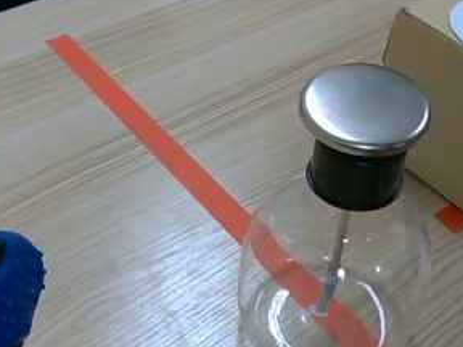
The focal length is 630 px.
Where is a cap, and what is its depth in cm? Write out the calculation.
Pixel: (360, 108)
Endpoints: (299, 110), (428, 110)
Span in pixels = 428 - 299 = 129 px
Physical span: about 4.8 cm
Depth = focal length * physical span / span in pixels = 630 * 4.8 / 129 = 23.4 cm
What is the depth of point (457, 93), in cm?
37.1
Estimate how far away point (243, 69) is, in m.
0.495
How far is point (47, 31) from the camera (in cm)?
51.9
